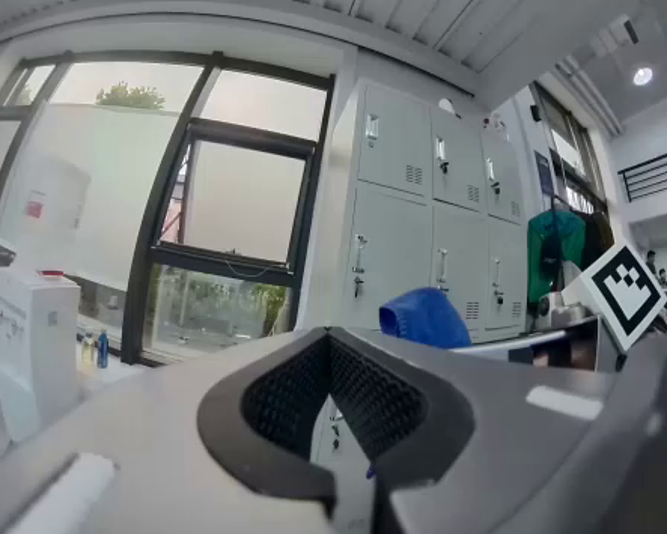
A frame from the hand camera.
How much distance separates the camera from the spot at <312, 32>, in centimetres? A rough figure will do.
108 cm.

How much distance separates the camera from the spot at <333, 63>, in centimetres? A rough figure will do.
128 cm.

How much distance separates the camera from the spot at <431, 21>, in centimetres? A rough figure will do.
101 cm.

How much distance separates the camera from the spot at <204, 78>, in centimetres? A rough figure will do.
112 cm.

